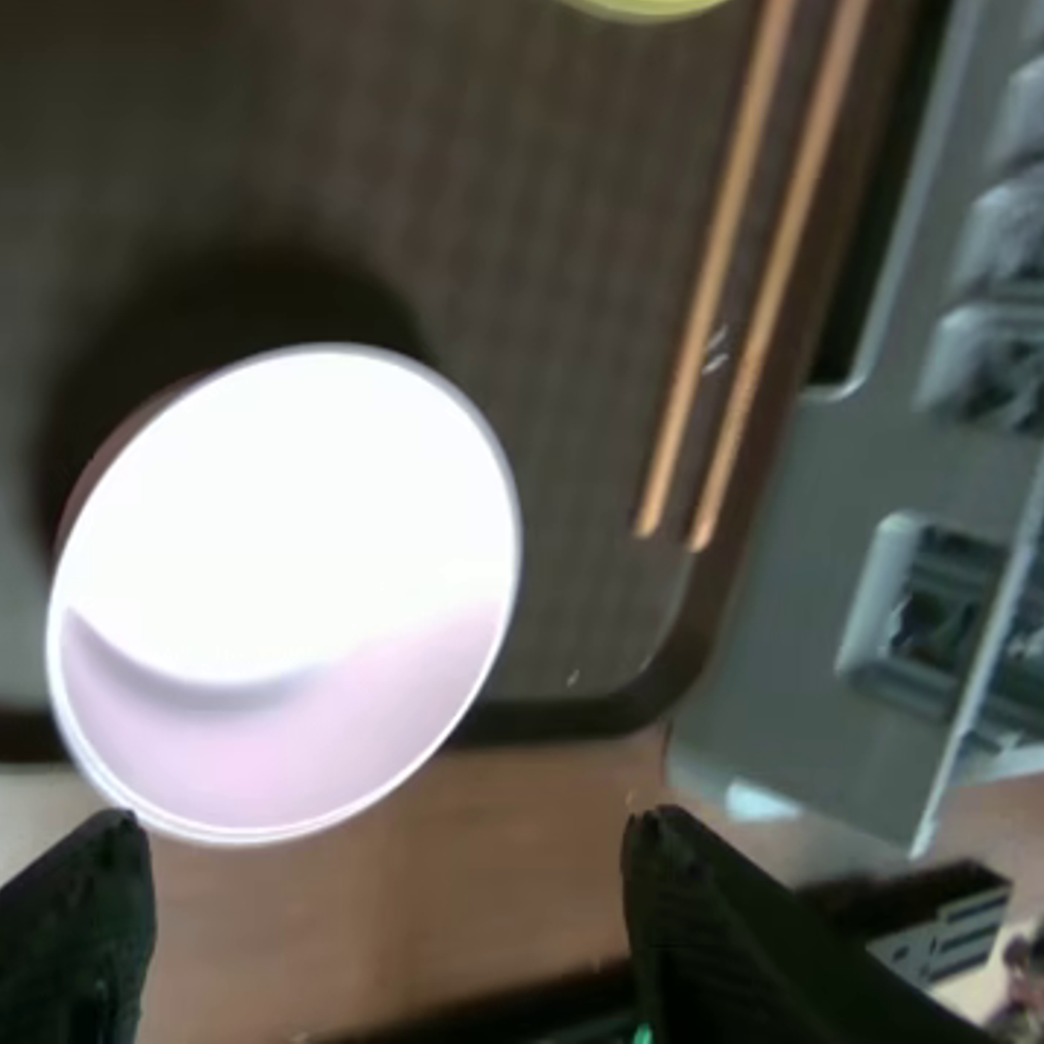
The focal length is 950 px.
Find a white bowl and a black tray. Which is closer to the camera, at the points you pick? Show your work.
White bowl: at (288, 589), depth ≈ 26.5 cm
Black tray: at (214, 176), depth ≈ 22.9 cm
Comparison: 22.9 < 26.5
Closer: black tray
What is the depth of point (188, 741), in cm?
24.4
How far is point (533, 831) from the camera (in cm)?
36.1
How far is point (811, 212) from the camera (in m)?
0.336
